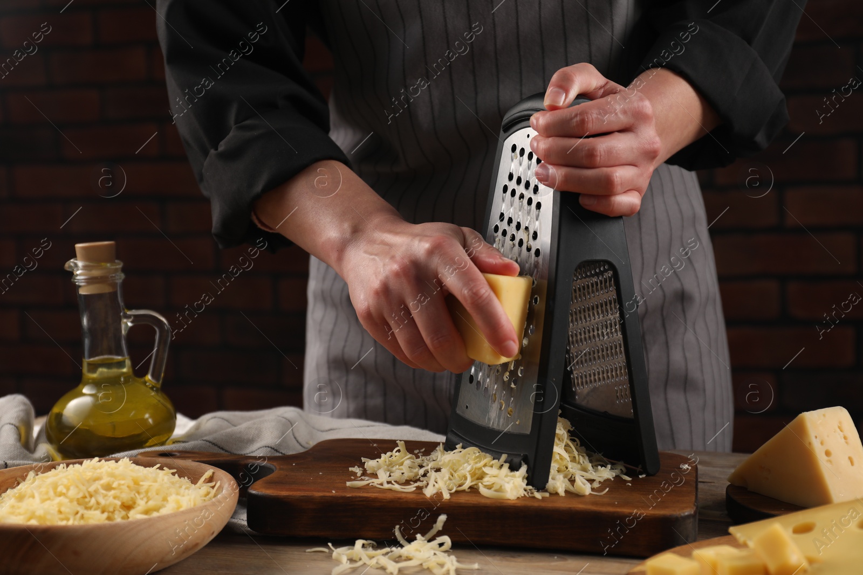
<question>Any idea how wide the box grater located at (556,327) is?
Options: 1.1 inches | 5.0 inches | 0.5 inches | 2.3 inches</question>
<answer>5.0 inches</answer>
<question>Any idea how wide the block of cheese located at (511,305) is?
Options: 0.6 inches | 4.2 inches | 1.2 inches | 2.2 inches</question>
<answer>2.2 inches</answer>
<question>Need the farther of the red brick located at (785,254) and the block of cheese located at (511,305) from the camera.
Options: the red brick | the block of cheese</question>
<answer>the red brick</answer>
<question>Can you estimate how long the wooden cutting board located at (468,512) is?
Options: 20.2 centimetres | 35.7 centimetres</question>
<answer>35.7 centimetres</answer>
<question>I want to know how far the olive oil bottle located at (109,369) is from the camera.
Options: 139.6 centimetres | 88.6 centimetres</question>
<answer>88.6 centimetres</answer>
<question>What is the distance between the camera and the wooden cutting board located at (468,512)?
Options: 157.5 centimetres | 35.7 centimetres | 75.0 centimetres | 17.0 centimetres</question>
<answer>75.0 centimetres</answer>
